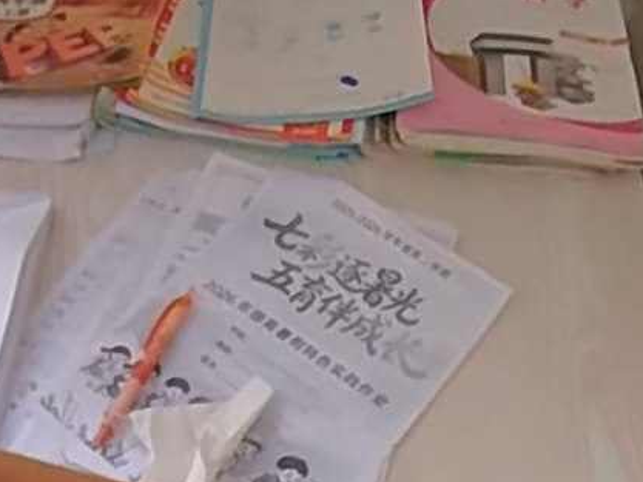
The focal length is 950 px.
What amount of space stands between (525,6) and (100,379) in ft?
1.742

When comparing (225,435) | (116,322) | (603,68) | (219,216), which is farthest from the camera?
(603,68)

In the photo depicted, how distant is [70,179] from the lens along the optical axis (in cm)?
77.6

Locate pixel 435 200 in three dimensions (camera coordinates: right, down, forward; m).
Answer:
(0.092, -0.033, 0.775)

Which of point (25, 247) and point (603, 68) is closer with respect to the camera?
point (25, 247)

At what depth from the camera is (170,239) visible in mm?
743

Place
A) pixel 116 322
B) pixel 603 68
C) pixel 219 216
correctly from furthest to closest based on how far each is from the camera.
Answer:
pixel 603 68 > pixel 219 216 > pixel 116 322

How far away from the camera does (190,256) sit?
2.406 feet

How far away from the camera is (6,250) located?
707 mm

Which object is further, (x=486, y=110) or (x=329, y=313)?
(x=486, y=110)

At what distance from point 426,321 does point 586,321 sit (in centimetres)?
12.1

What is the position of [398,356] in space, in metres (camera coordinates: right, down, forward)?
(0.055, 0.083, 0.688)

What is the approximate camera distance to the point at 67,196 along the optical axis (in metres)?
0.766

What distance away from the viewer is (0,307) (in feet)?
2.229

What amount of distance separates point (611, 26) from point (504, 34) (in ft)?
0.356

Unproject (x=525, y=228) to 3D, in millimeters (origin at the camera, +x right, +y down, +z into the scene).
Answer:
(162, -10, 768)

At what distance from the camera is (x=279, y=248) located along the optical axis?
74.1 cm

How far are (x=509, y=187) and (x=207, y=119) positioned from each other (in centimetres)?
25.9

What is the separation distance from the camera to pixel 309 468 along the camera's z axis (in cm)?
62.7

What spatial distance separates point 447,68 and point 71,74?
0.327 m

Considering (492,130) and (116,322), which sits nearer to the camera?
(116,322)

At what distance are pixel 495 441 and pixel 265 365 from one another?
16.6cm

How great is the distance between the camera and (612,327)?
71.9cm
